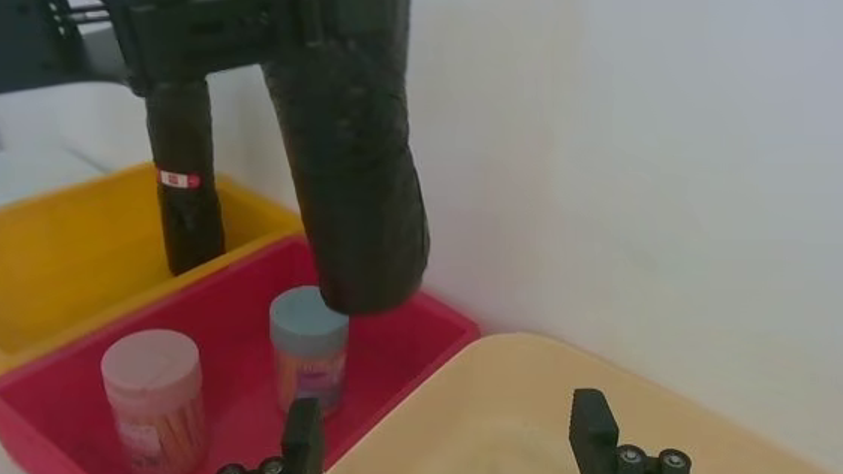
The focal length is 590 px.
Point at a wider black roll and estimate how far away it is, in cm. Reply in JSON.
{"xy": [339, 96], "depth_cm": 18.3}
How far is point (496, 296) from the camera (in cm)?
40.8
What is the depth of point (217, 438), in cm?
37.7
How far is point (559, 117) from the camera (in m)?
0.33
